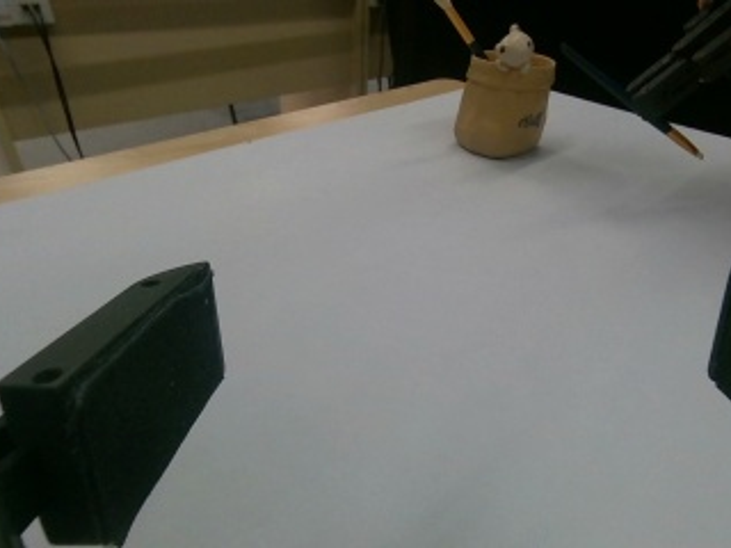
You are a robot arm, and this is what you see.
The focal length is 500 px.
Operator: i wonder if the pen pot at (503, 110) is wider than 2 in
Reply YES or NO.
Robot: YES
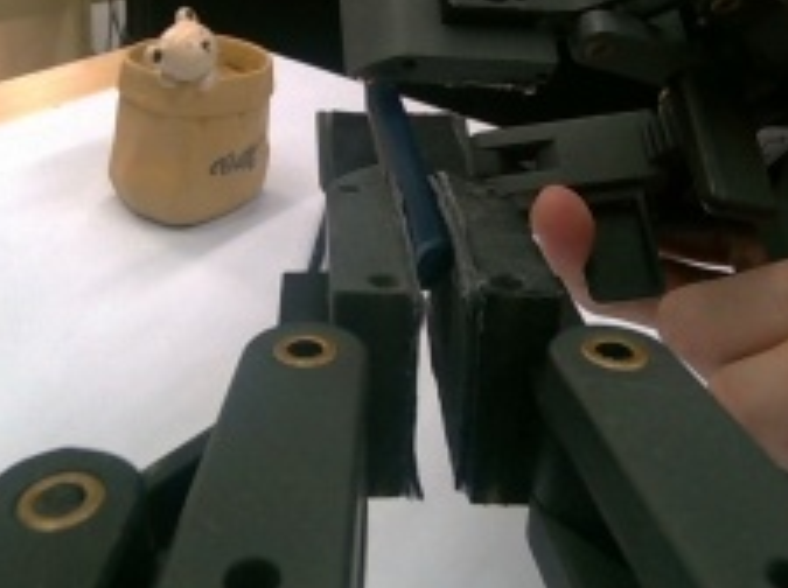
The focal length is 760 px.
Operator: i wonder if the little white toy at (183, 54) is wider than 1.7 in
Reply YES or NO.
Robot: NO
